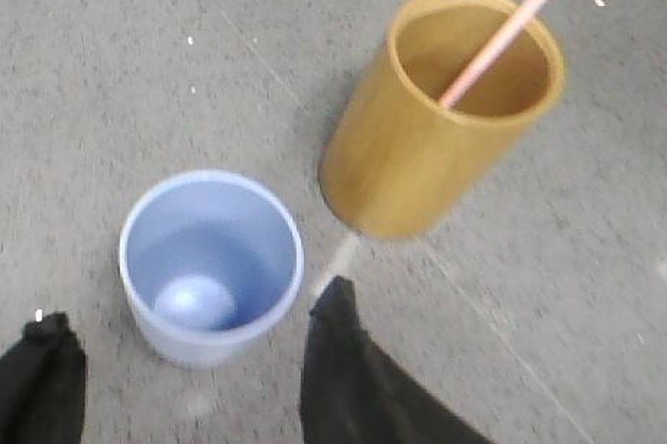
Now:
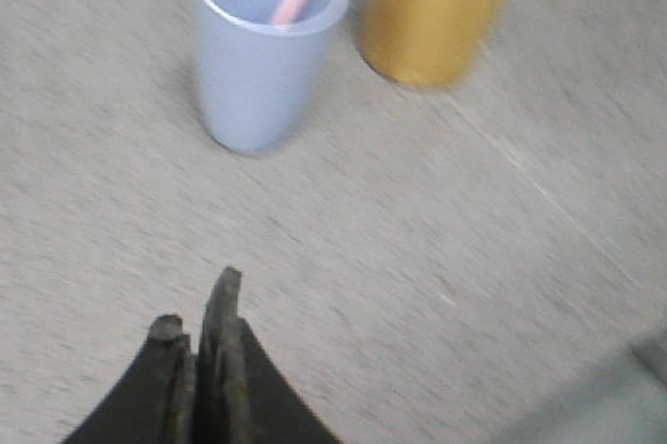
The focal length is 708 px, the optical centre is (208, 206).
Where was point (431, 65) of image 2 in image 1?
[401, 223]
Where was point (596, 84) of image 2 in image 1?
[587, 201]
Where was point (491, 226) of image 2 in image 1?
hidden
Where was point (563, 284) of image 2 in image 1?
out of view
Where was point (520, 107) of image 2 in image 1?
[501, 250]
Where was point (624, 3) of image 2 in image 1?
[619, 68]
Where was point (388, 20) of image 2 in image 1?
[349, 182]
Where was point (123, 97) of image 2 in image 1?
[46, 300]
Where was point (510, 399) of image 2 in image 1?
out of view
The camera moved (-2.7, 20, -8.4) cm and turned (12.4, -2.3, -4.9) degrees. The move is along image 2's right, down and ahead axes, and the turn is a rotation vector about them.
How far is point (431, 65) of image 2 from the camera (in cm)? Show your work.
Match in image 1: (401, 223)
Lens distortion: small
Corrected for the turn = (401, 223) rotated by (-12.4, 2.3, 4.9) degrees = (430, 399)
Parallax in y = 399 - 65 = 334 px
Pixels from centre = 399 - 206 = 193 px
Depth = (focal length * move down - pixels from centre * move ahead) / parallax = (708 * 20 - 193 * (-8.4)) / 334 = (14160 - (-1621.2)) / 334 = 15781.2 / 334 = 47.2 cm
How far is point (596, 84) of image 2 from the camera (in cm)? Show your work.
Match in image 1: (587, 201)
Lens distortion: small
Corrected for the turn = (587, 201) rotated by (-12.4, 2.3, 4.9) degrees = (628, 394)
Parallax in y = 394 - 84 = 310 px
Pixels from centre = 394 - 206 = 188 px
Depth = (focal length * move down - pixels from centre * move ahead) / parallax = (708 * 20 - 188 * (-8.4)) / 310 = (14160 - (-1579.2)) / 310 = 15739.2 / 310 = 50.8 cm
